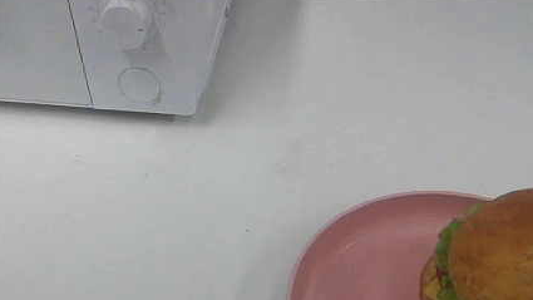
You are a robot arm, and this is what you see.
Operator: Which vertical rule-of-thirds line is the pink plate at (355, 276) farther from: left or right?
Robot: Left
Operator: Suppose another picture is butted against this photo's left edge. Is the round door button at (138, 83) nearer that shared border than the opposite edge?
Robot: Yes
